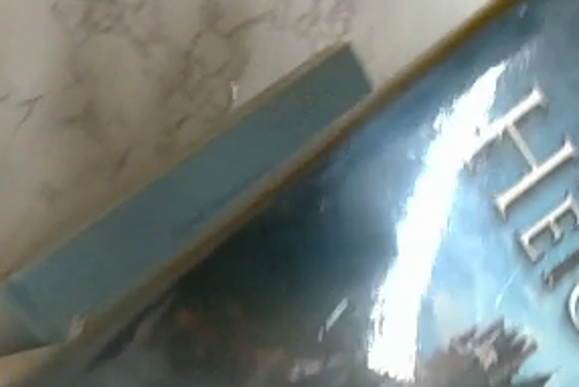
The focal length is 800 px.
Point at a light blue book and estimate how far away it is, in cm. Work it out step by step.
Location: (84, 272)
Opposite edges: (20, 317), (363, 72)
Apparent span = √((363 − 20)² + (317 − 72)²) = 422 px
Real span ≈ 14.6 cm
Depth = focal length × real span ÷ apparent span = 800 × 14.6 ÷ 422 = 27.7 cm
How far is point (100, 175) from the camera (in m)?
0.283
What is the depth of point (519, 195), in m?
0.196
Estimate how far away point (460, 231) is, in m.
0.197
